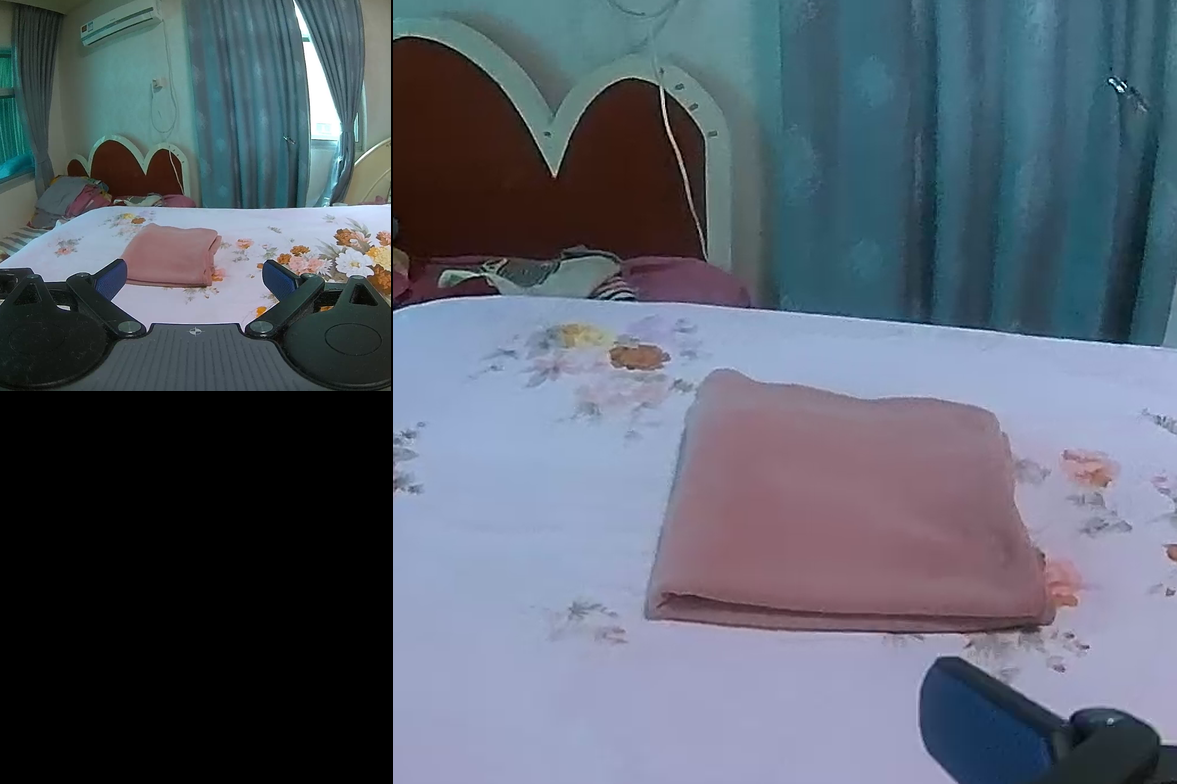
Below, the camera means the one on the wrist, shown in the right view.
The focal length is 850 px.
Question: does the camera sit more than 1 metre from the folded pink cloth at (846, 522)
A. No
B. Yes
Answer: A.

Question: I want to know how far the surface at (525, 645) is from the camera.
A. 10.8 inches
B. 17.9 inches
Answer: B.

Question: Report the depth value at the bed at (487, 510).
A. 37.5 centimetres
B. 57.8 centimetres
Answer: B.

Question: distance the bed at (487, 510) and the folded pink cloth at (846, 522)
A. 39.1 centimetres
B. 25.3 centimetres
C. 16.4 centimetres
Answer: B.

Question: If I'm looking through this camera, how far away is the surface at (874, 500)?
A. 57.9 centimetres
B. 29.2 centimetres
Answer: A.

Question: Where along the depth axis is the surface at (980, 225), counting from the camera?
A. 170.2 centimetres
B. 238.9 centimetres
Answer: A.

